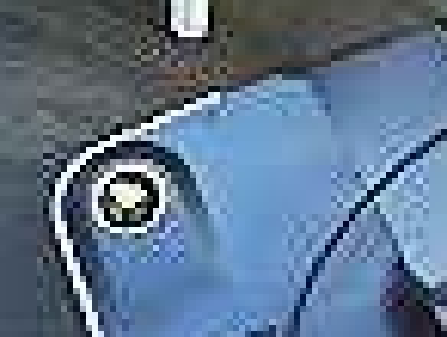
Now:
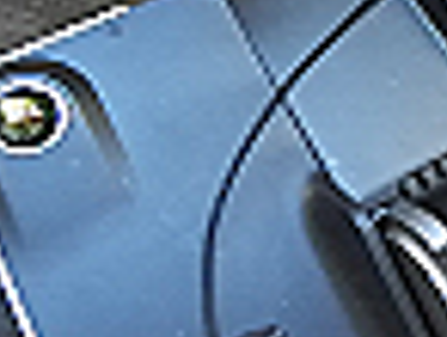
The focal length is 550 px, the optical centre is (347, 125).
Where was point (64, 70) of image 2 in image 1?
[167, 155]
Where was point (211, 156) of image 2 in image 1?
[295, 242]
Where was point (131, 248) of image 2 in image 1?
[219, 330]
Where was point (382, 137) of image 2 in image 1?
out of view
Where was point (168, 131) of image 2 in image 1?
[257, 215]
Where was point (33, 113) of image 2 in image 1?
[136, 194]
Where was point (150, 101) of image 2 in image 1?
[241, 184]
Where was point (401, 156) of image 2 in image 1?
out of view
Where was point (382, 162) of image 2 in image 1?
out of view
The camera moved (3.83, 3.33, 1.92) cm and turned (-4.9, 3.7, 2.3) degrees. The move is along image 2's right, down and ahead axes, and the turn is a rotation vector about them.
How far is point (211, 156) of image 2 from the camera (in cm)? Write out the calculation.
In image 1: (295, 242)
Lens distortion: small
Corrected for the turn = (295, 242) rotated by (4.9, -3.7, -2.3) degrees = (264, 197)
Disparity in x = 264 - 211 = 53 px
Pixels from centre = 264 - 347 = -83 px
Depth = (focal length × move right - pixels from centre × move ahead) / disparity = (550 × 3.83 - (-83) × 1.92) / 53 = (2106.5 - (-159.36)) / 53 = 2265.86 / 53 = 42.8 cm
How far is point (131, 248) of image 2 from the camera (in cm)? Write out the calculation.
In image 1: (219, 330)
Lens distortion: small
Corrected for the turn = (219, 330) rotated by (4.9, -3.7, -2.3) degrees = (192, 286)
Disparity in x = 192 - 131 = 61 px
Pixels from centre = 192 - 347 = -155 px
Depth = (focal length × move right - pixels from centre × move ahead) / disparity = (550 × 3.83 - (-155) × 1.92) / 61 = (2106.5 - (-297.6)) / 61 = 2404.1 / 61 = 39.4 cm
